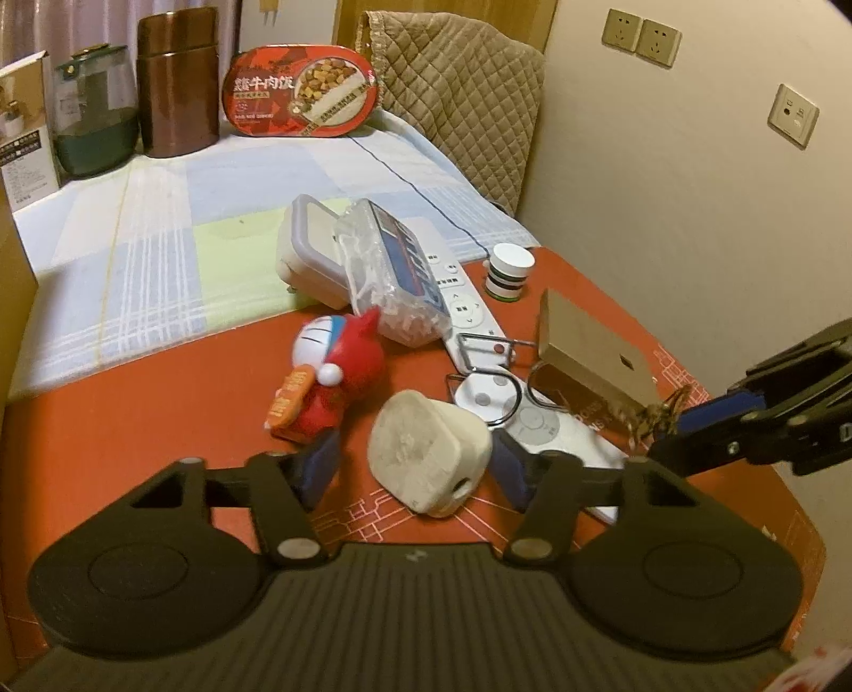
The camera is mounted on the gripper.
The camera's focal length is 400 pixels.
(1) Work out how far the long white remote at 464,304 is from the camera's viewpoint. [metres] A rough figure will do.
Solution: Maybe 0.25 metres.
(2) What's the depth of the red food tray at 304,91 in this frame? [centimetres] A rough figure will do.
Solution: 43 centimetres or so.
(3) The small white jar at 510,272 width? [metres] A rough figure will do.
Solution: I'd say 0.03 metres.
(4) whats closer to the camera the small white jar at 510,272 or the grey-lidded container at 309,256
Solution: Looks like the grey-lidded container.
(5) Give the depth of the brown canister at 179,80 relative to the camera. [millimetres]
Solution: 335 millimetres or so.
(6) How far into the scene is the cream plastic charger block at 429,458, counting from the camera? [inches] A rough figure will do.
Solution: Its depth is about 6 inches.
